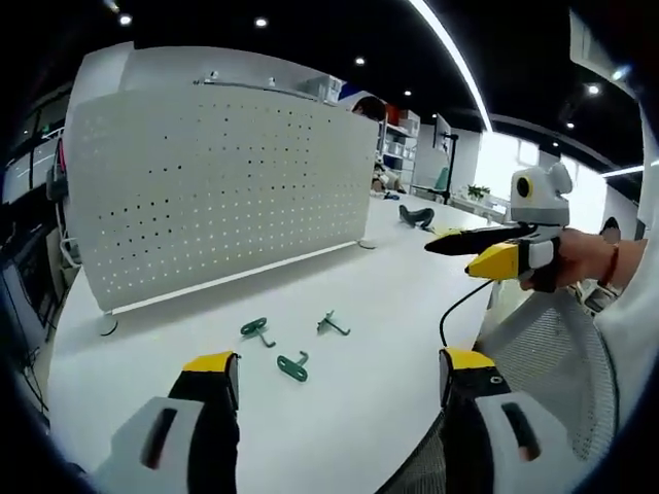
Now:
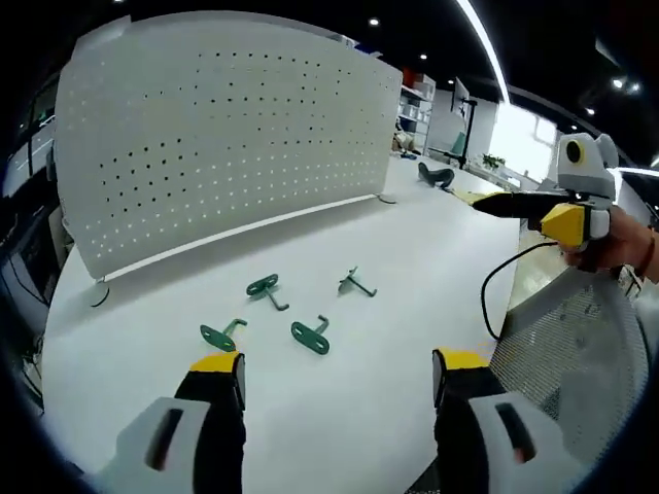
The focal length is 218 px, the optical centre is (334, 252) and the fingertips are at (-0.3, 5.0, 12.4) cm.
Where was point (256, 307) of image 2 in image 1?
[249, 344]
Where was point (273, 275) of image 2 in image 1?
[262, 318]
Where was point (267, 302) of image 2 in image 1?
[257, 340]
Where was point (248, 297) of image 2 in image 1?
[242, 336]
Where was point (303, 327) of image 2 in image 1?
[286, 360]
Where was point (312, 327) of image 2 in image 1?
[294, 360]
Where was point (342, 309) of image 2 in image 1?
[321, 346]
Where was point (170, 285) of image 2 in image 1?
[174, 323]
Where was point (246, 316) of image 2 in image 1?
[240, 351]
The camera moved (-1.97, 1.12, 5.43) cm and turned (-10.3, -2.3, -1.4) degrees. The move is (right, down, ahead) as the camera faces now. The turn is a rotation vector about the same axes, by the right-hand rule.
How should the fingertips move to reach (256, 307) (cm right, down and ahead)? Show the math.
Match in image 1: (249, 344)
Lens distortion: too large to triangulate
Estimated depth ≈ 23.8 cm
Right of the camera ≈ -9.1 cm
Down from the camera ≈ 6.4 cm
From the fingertips = (right, down, depth) − fingertips = (-9.1, 6.4, 23.8) − (-0.3, 5.0, 12.4) = (-8.8, 1.4, 11.4) cm
Would the fingertips close on that exact spot? no
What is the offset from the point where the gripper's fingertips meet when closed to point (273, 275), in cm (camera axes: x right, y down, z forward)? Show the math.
Match in image 1: (262, 318)
Lens distortion: small
Corrected for the turn = (262, 318) rotated by (10.3, 2.3, 1.4) degrees = (273, 275)
Disparity in x = 273 − 273 = 0 px, too small to triangulate
Estimated depth ≈ 26.0 cm
Right of the camera ≈ -7.6 cm
Down from the camera ≈ 2.8 cm
From the fingertips = (right, down, depth) − fingertips = (-7.6, 2.8, 26.0) − (-0.3, 5.0, 12.4) = (-7.3, -2.2, 13.6) cm
Would the fingertips close on that exact spot? no
